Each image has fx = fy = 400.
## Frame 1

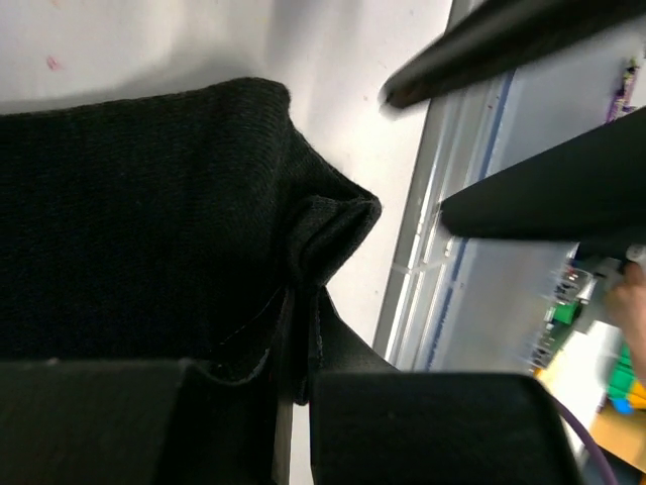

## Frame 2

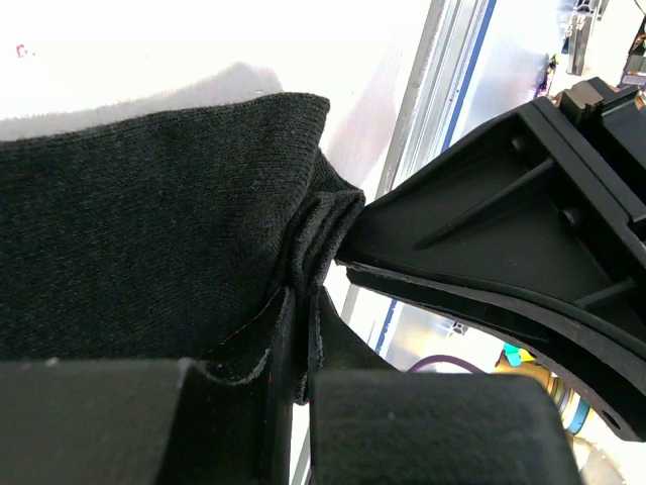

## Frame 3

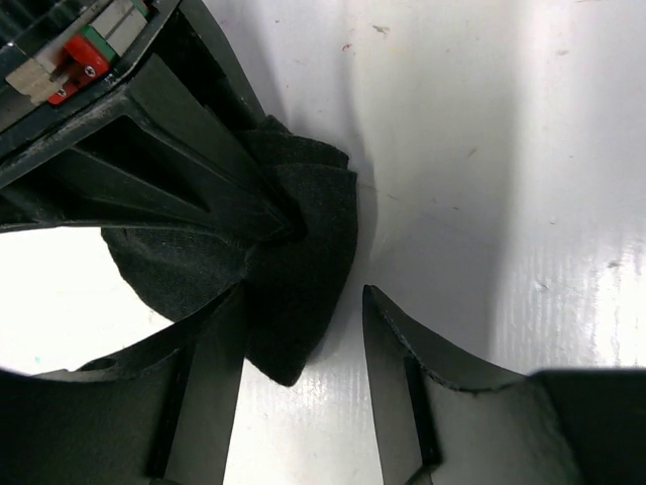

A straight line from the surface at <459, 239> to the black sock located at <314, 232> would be five centimetres long.
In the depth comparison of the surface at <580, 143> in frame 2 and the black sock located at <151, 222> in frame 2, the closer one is the black sock located at <151, 222> in frame 2.
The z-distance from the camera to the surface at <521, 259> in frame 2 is twelve centimetres.
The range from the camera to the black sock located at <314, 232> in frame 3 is fourteen centimetres.
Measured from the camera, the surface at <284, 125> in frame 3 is seventeen centimetres away.
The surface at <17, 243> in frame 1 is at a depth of nine centimetres.
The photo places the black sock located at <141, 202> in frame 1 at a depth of ten centimetres.
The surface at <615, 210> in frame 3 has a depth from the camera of twelve centimetres.
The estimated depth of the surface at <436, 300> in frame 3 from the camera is fourteen centimetres.
